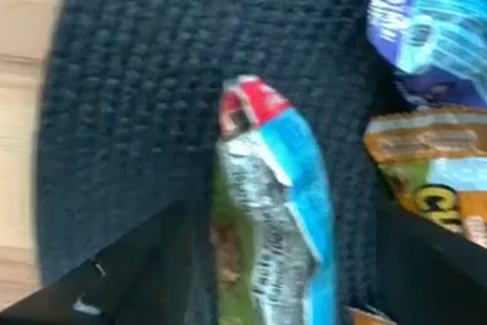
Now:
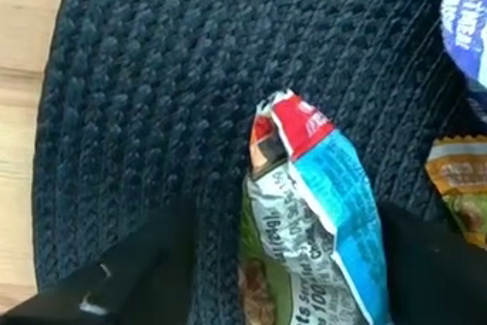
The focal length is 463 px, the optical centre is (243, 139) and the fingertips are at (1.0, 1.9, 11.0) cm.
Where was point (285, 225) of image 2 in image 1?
[249, 180]
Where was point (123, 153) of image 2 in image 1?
[113, 129]
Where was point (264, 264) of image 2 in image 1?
[232, 219]
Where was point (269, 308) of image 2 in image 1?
[237, 257]
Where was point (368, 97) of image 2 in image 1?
[319, 83]
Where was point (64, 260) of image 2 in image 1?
[61, 222]
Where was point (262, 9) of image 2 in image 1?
[231, 8]
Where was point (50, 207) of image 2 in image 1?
[49, 176]
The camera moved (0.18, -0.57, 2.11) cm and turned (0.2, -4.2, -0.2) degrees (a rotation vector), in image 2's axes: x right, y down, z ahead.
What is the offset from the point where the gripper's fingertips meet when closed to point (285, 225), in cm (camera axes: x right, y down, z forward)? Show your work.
Match in image 1: (249, 180)
Lens distortion: small
Without the rotation = (249, 180) rotated by (-0.2, 4.2, 0.2) degrees = (283, 182)
Parallax in y = 182 - 225 = -43 px
Pixels from centre = 182 - 139 = 43 px
Depth = (focal length * move down - pixels from centre * move ahead) / parallax = (463 * (-0.57) - 43 * 2.11) / (-43) = (-263.91 - 90.73) / (-43) = -354.64 / (-43) = 8.2 cm
Right of the camera = (x - centre x) * depth / focal length = (285 - 243) * 8.2 / 463 = 0.7 cm
Down from the camera = (y - centre y) * depth / focal length = (225 - 139) * 8.2 / 463 = 1.5 cm
Offset = (right, down, depth) - fingertips = (0.7, 1.5, 8.2) - (1.0, 1.9, 11.0) = (-0.3, -0.4, -2.8) cm
Between the fingers? maybe
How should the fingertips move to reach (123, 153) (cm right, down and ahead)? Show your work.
Match in image 1: (113, 129)
Lens distortion: small
Without the rotation = (113, 129) rotated by (-0.2, 4.2, 0.2) degrees = (149, 130)
Parallax in x = 149 - 123 = 26 px
Pixels from centre = 149 - 243 = -94 px
Depth = (focal length * move right - pixels from centre * move ahead) / parallax = (463 * 0.18 - (-94) * 2.11) / 26 = (83.34 - (-198.34)) / 26 = 281.68 / 26 = 10.8 cm
Right of the camera = (x - centre x) * depth / focal length = (123 - 243) * 10.8 / 463 = -2.8 cm
Down from the camera = (y - centre y) * depth / focal length = (153 - 139) * 10.8 / 463 = 0.3 cm
Offset = (right, down, depth) - fingertips = (-2.8, 0.3, 10.8) - (1.0, 1.9, 11.0) = (-3.8, -1.6, -0.2) cm
Between the fingers? maybe
